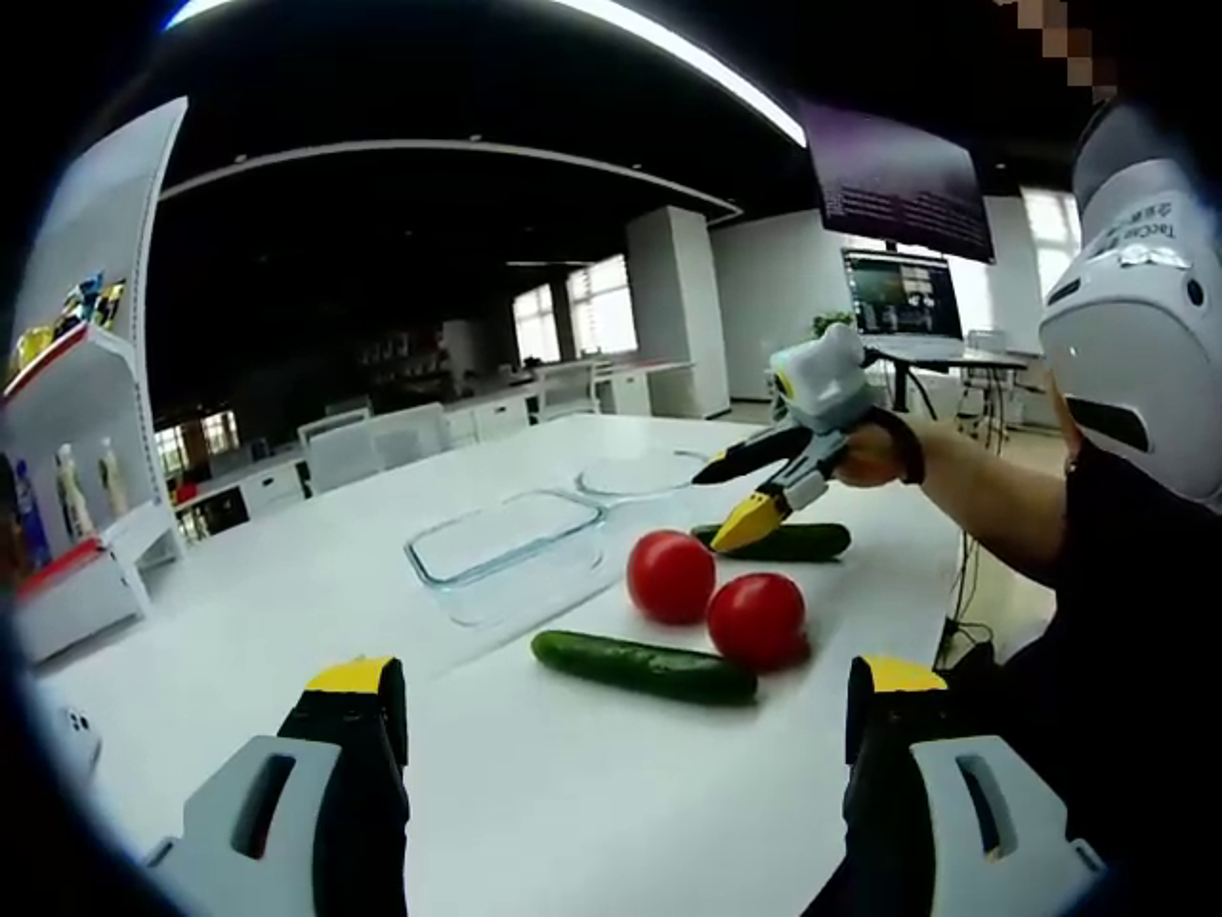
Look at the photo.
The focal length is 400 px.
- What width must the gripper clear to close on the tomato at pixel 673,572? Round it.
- 7 centimetres
